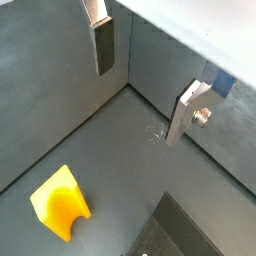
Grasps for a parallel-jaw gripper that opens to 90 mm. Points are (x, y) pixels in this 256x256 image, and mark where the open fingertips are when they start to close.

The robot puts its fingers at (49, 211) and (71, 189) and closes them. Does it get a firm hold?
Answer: No

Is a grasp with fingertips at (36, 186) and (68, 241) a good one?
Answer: Yes

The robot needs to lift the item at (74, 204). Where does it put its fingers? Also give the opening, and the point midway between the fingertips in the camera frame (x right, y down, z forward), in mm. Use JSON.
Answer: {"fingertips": [[31, 230], [86, 173]], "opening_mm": 83, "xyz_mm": [-87, 72, 211]}

